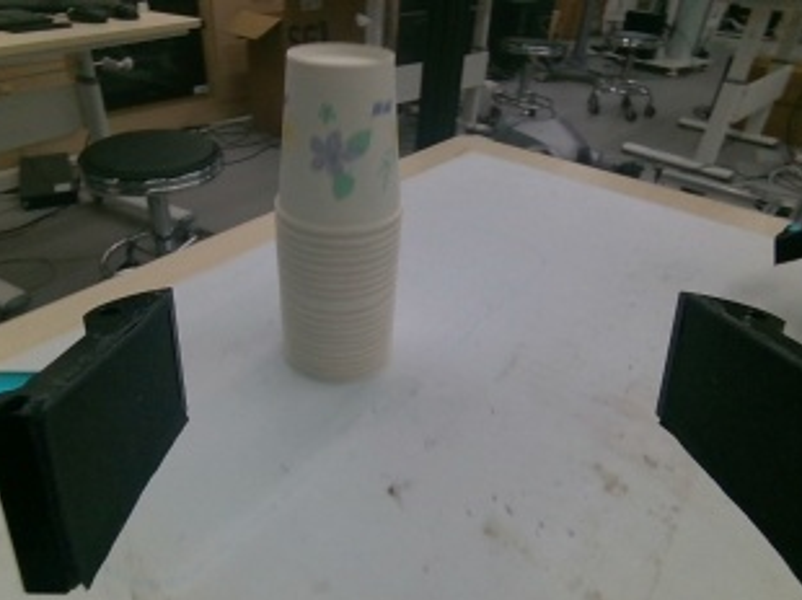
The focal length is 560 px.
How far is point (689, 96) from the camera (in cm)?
374.9
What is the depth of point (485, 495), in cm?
28.5
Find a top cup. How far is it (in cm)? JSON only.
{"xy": [337, 164], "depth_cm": 27.5}
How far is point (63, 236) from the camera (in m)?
1.829
